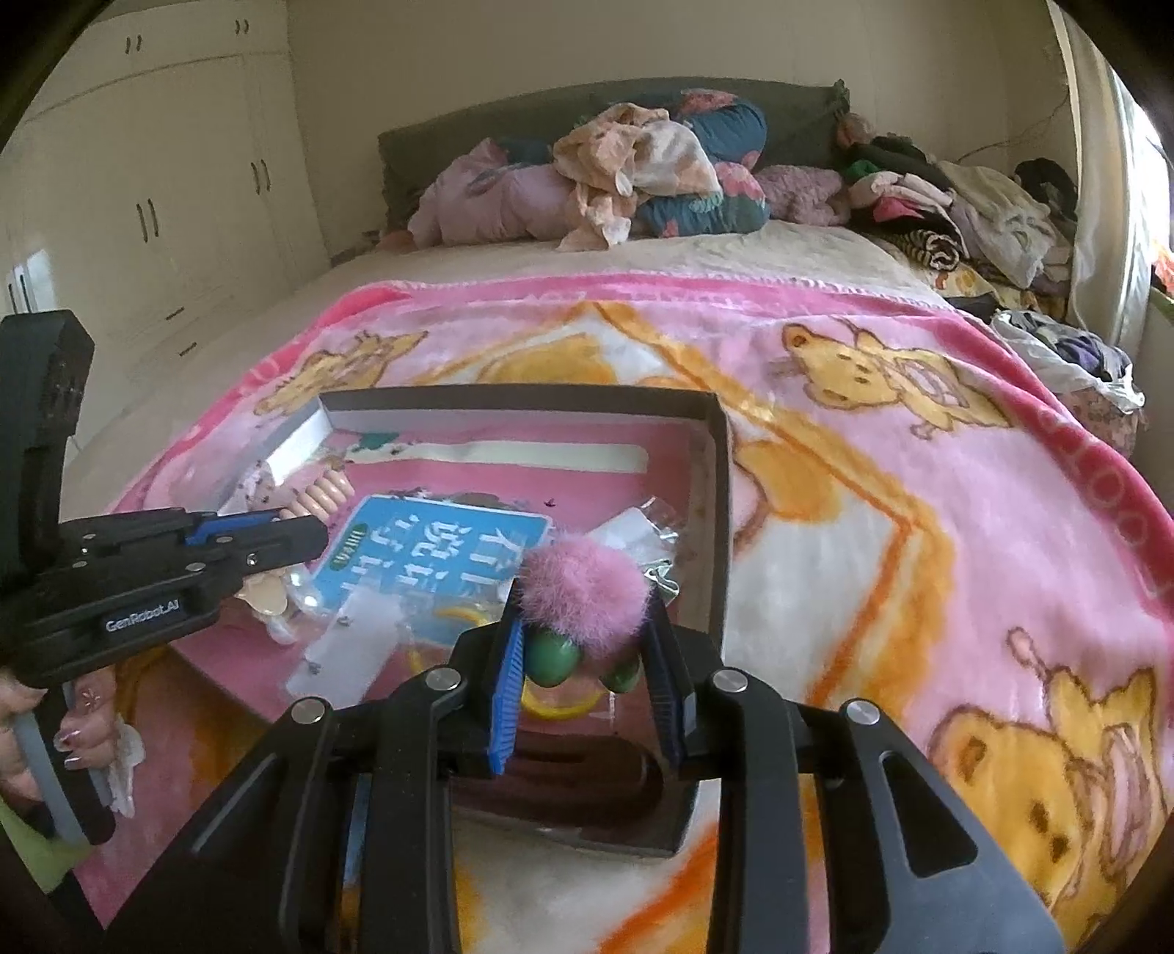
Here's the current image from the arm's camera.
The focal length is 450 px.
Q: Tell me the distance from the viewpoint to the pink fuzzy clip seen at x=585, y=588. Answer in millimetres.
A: 101 mm
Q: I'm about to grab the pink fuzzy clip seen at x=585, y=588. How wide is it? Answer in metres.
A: 0.031 m
